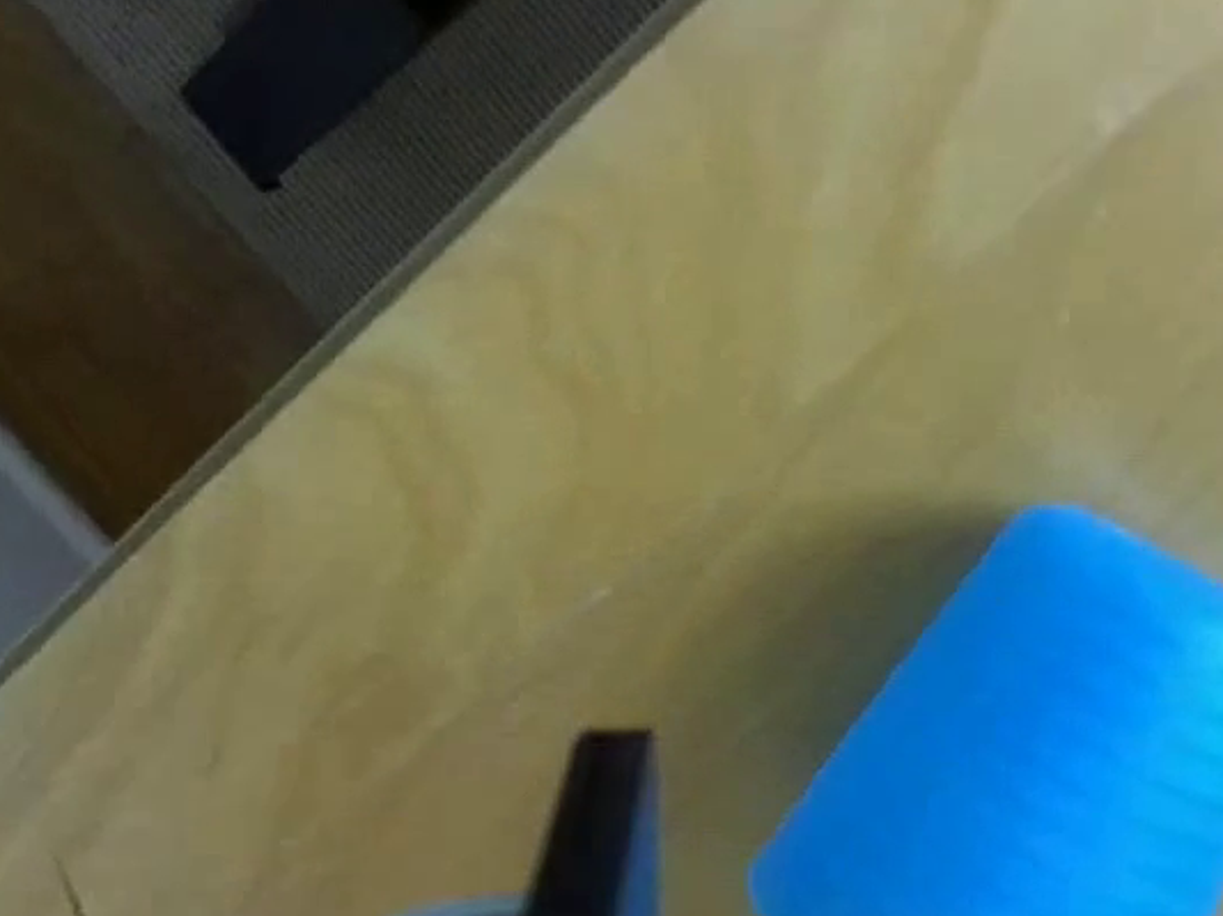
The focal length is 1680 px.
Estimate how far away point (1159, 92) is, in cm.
29.3
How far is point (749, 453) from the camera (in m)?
0.317
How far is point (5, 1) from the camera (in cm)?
108.0
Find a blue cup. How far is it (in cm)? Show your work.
Pixel: (994, 871)
Edge pixels: (866, 709), (1220, 899)
Span in the image = √((1220 − 866)² + (899 − 709)²) = 402 px
Physical span ≈ 6.4 cm
Depth = focal length × physical span / span in the image = 1680 × 6.4 / 402 = 26.7 cm
